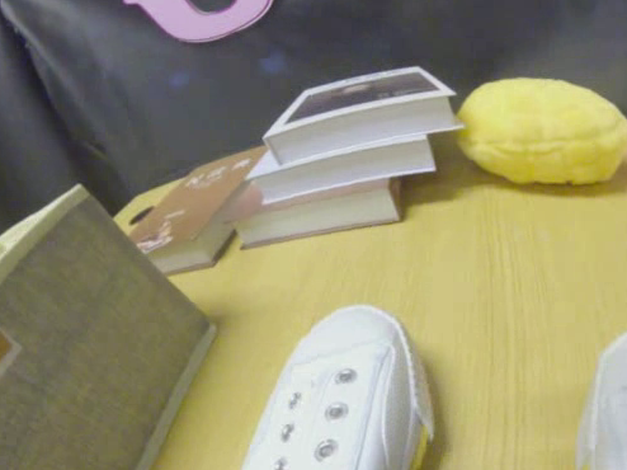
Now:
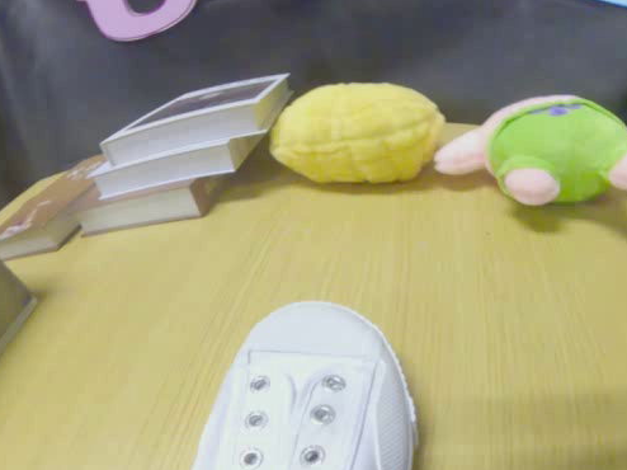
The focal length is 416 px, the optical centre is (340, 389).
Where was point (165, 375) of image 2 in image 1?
[459, 416]
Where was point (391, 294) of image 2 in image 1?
out of view
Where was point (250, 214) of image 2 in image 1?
[457, 218]
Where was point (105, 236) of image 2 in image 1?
[279, 247]
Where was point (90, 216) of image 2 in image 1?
[254, 224]
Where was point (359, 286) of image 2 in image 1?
out of view
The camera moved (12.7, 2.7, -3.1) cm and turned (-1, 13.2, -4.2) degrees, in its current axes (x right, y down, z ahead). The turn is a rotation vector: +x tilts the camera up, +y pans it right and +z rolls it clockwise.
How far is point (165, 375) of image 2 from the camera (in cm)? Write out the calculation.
Same point in image 1: (459, 416)
Lens distortion: too large to triangulate
Depth ≈ 25.8 cm
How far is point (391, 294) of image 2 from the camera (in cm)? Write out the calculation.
Same point in image 1: out of view, so can't triangulate
Depth ≈ 26.9 cm
